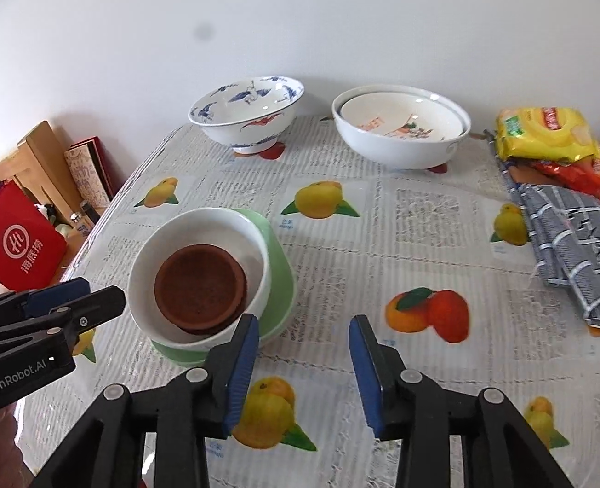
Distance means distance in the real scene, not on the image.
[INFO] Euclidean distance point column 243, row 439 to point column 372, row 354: 0.168 metres
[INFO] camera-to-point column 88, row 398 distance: 0.204 metres
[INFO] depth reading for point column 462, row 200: 0.307 metres
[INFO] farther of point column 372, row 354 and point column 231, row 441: Point column 231, row 441
